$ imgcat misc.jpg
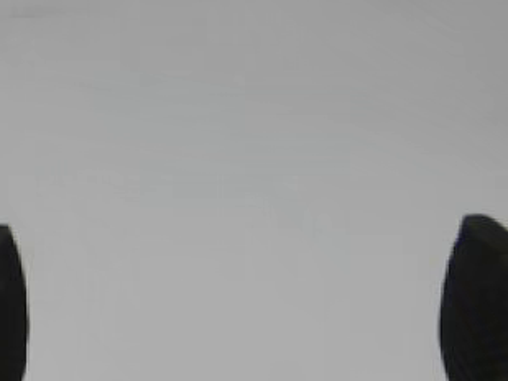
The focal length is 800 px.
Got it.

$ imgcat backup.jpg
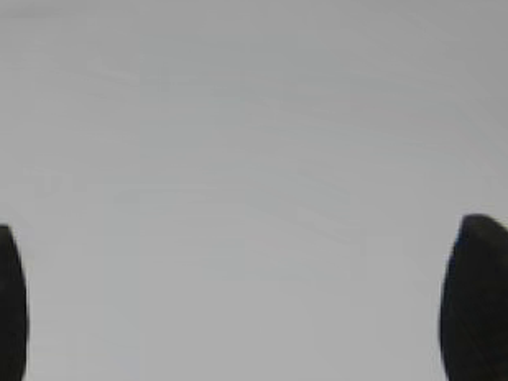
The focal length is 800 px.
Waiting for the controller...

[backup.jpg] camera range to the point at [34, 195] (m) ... 0.362
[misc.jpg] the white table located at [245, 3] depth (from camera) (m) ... 0.436
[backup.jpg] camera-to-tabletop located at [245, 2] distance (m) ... 0.436
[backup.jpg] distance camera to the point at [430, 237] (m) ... 0.368
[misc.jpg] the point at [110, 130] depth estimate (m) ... 0.384
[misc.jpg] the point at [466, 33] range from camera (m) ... 0.437
